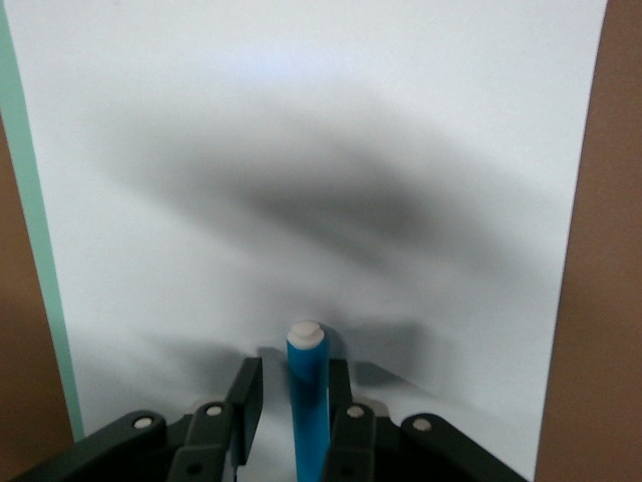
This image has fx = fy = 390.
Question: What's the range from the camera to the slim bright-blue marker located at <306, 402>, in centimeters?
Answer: 16.0 cm, roughly.

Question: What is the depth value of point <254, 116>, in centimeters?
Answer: The depth is 14.7 cm.

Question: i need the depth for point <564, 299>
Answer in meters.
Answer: Close to 0.156 m.

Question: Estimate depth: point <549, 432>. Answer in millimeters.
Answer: Somewhere near 172 mm.

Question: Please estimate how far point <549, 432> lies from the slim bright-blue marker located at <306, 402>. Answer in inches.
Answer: Straight line: 4.3 in.

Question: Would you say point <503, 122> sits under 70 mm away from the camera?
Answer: no

